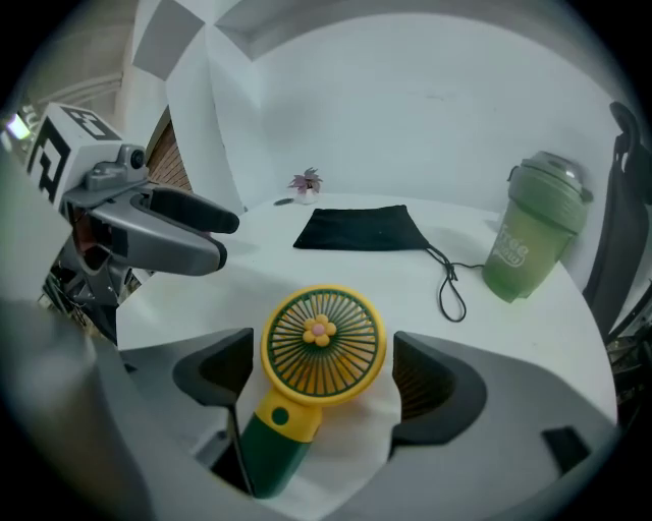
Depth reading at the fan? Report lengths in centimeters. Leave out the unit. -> 9.5
